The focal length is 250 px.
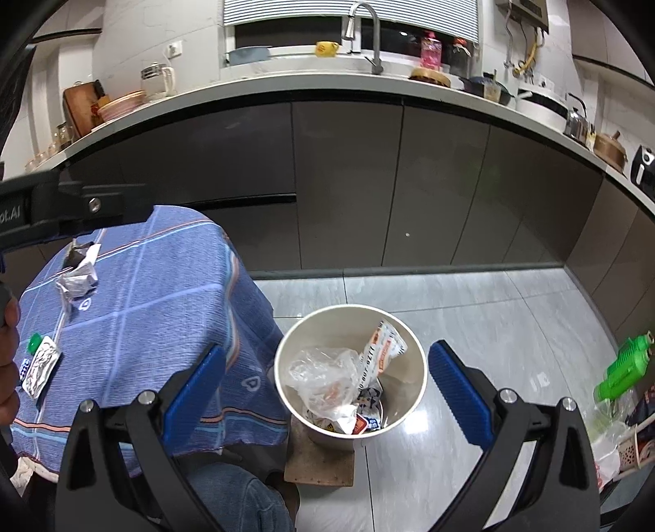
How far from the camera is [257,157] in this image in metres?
0.72

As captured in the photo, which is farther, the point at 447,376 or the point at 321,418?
the point at 321,418

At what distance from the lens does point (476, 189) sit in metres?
0.81

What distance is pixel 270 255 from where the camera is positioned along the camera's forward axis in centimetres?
99.7

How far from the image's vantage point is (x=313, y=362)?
1.123ft

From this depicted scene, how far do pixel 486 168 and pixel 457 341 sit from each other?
66.8cm

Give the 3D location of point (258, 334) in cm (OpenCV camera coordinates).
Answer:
(-11.7, 10.2, 40.1)

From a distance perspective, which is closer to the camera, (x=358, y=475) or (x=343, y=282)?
(x=358, y=475)

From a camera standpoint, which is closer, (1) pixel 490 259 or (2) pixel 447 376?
(2) pixel 447 376

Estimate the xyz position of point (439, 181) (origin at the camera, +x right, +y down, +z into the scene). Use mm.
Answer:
(394, -326, 797)

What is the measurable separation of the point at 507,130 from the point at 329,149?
66.6 cm

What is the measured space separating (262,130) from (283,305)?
0.66m

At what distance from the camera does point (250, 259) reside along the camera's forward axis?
100.7cm

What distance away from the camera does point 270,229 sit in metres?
0.91

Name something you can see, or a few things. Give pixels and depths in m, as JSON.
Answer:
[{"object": "bin", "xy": [350, 315], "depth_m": 0.380}, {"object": "grey kitchen floor", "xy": [491, 311], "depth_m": 0.942}, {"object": "blue tablecloth", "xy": [164, 295], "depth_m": 0.253}]

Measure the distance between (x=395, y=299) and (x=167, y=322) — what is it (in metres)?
0.91

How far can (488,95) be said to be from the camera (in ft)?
2.38

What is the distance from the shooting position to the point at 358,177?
0.79 meters
